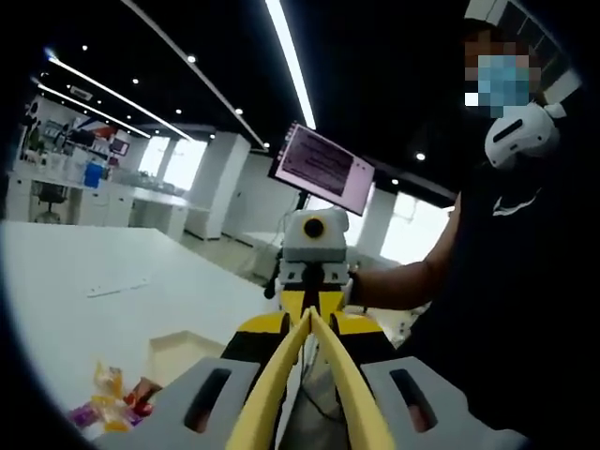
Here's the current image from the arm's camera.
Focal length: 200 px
### Guess how far pixel [192, 306] is from the lens.
roughly 0.53m

### Guess how far pixel [145, 159] is from the lens.
roughly 4.61m

### From the camera, how far is pixel [261, 260]?
roughly 2.36m

### Is pixel [292, 193] located more distant from the camera compared to pixel [233, 112]? Yes or no?
yes

### Looking at this photo, what's the depth of pixel [282, 203]?
roughly 4.93m

### How far from the camera would you say pixel [411, 204] is?
roughly 4.60m

